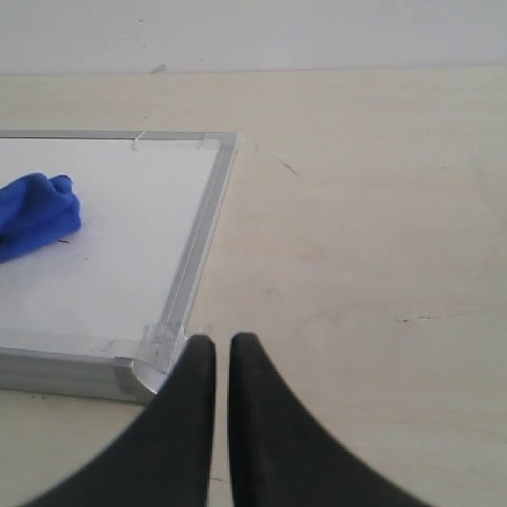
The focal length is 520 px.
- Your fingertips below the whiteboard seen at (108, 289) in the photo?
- Yes.
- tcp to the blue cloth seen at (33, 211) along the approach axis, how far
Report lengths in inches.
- 11.4 in forward.
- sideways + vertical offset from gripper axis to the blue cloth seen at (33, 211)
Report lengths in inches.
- Move 5.8 in left and 2.2 in down.
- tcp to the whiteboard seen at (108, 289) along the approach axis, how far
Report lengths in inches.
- 9.4 in forward.
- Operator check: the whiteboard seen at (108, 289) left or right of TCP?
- Going by the photo, left.
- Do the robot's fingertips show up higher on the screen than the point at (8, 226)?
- No.
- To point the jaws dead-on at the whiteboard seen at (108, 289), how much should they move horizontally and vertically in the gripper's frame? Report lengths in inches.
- Go 3.2 in left and 3.9 in down.
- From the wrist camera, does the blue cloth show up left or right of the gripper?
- Looks like left.
